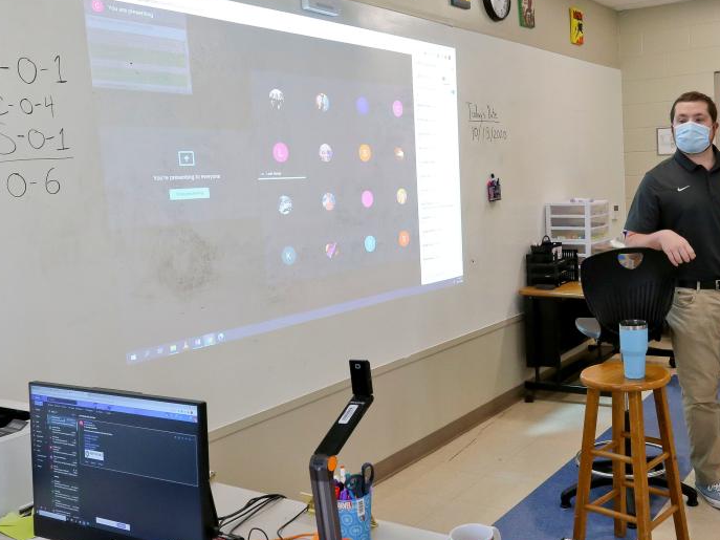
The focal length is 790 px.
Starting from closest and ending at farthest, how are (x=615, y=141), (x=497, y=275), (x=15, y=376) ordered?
(x=15, y=376)
(x=497, y=275)
(x=615, y=141)

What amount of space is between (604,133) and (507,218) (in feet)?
6.33

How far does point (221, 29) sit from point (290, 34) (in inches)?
15.2

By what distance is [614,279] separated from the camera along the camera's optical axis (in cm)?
324

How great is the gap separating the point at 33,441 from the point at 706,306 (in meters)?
2.57

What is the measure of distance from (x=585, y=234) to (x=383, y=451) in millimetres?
2314

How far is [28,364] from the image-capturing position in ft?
8.03

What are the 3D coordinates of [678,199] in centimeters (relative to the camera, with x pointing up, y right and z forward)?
(29, 131, 321)

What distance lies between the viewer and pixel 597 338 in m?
3.55

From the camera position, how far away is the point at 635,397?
286cm

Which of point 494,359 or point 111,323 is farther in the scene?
point 494,359

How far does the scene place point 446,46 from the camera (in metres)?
4.37

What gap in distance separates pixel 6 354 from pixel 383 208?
195 centimetres

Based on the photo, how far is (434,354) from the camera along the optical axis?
4.30 m

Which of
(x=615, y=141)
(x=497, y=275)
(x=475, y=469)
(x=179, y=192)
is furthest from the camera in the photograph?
(x=615, y=141)

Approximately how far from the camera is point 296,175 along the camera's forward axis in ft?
11.0

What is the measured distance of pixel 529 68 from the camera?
5.27m

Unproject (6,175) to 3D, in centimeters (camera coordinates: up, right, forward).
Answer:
(28, -104, 239)

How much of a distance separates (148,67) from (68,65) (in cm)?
31

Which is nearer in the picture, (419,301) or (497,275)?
(419,301)

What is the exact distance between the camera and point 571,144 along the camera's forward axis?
19.2ft

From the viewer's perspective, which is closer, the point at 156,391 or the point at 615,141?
the point at 156,391

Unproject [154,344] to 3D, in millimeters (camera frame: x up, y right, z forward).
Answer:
(-263, -721, 2801)
